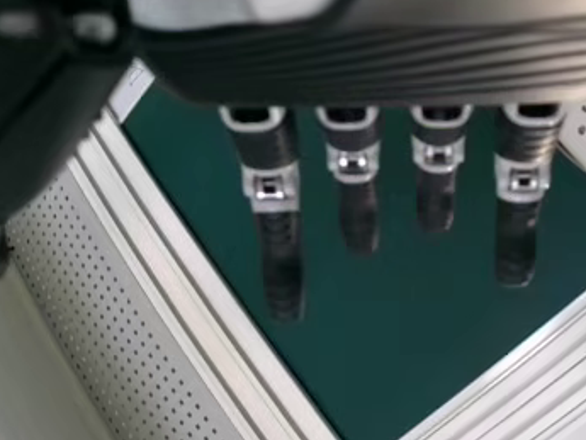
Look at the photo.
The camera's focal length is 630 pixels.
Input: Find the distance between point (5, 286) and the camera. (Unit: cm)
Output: 99.9 centimeters
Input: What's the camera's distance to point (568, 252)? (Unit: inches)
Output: 24.6 inches
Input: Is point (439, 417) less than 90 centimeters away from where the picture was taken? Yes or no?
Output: Yes
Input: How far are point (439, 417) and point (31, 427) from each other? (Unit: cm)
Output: 55.3 centimeters
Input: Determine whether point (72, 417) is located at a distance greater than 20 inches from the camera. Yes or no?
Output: Yes
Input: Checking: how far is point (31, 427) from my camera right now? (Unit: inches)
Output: 32.4 inches
